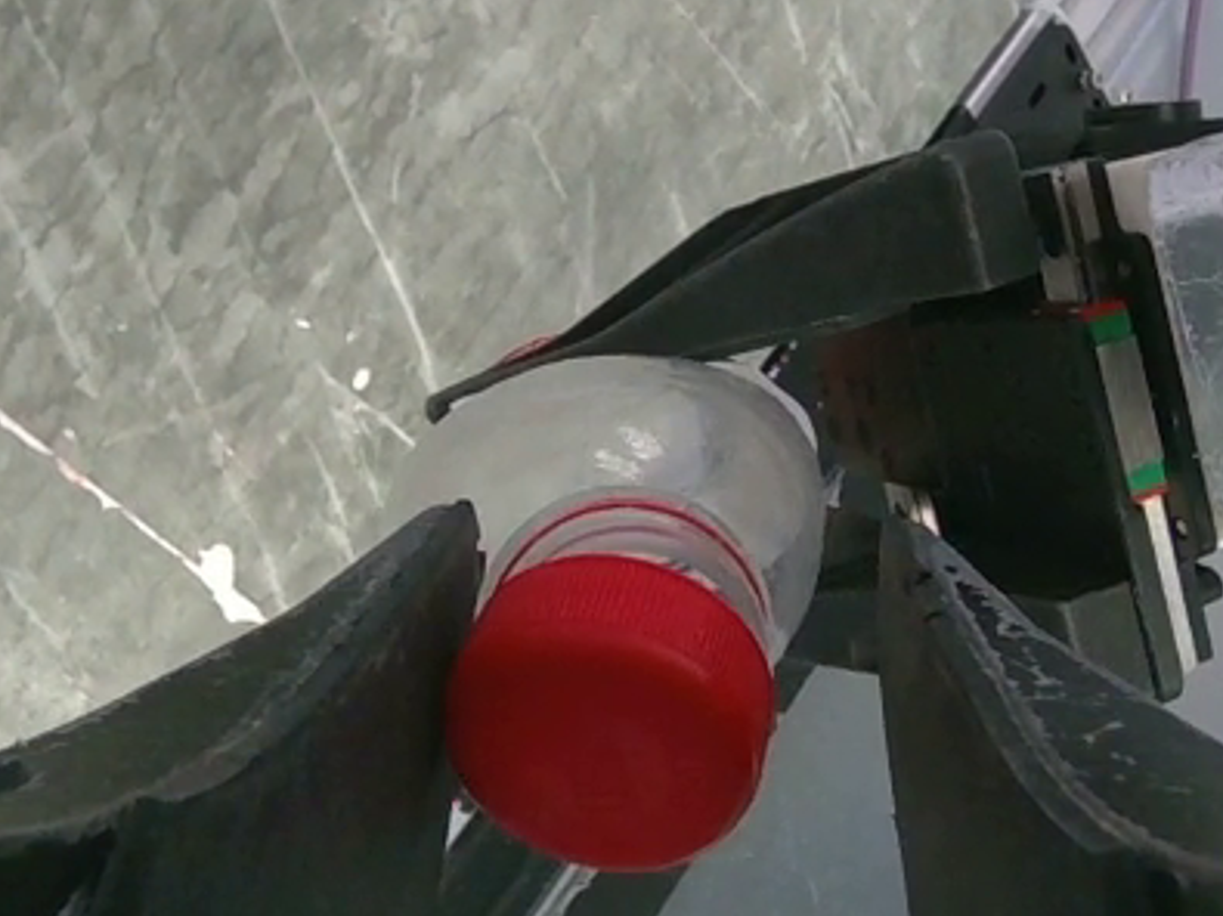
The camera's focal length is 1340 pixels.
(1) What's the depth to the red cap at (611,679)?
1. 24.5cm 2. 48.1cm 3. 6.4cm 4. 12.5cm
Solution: 4
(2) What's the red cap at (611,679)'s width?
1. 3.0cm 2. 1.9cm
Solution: 1
